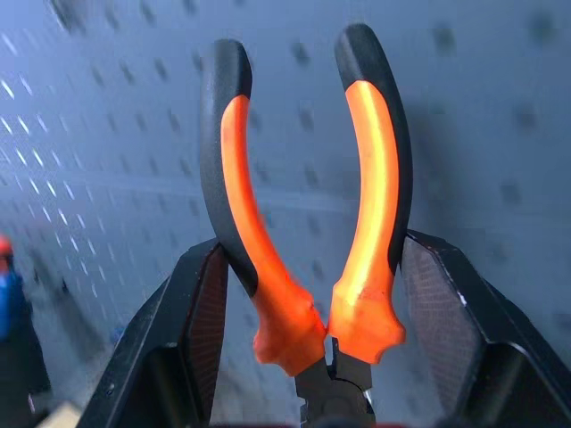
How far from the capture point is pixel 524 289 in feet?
0.441

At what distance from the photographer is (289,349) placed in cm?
8.6

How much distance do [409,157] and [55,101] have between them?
9.10 inches

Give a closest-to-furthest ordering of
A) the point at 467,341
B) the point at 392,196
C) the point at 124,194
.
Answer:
the point at 467,341 < the point at 392,196 < the point at 124,194

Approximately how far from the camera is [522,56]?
0.348 ft

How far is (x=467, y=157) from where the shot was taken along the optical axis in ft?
0.410

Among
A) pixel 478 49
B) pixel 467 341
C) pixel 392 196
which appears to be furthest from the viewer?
pixel 478 49

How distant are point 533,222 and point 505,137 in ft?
0.108

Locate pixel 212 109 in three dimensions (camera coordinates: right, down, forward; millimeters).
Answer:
(-17, -26, 86)

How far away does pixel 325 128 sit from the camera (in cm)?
14.6

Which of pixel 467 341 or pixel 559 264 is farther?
pixel 559 264

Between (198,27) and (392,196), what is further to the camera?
(198,27)

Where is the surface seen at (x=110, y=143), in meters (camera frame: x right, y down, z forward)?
(-0.106, -0.044, 0.216)

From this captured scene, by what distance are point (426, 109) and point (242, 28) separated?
3.19 inches

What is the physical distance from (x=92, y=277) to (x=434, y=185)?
0.291 m

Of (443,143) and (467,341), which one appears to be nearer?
(467,341)

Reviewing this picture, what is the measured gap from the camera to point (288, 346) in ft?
0.281

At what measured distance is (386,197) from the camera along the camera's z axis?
85 mm

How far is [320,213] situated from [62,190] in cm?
21.6

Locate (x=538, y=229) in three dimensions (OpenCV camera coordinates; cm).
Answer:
(9.2, 0.5, 12.4)

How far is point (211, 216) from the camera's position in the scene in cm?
8.7

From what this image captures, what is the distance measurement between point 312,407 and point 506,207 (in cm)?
9.8

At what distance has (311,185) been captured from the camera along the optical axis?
0.526ft
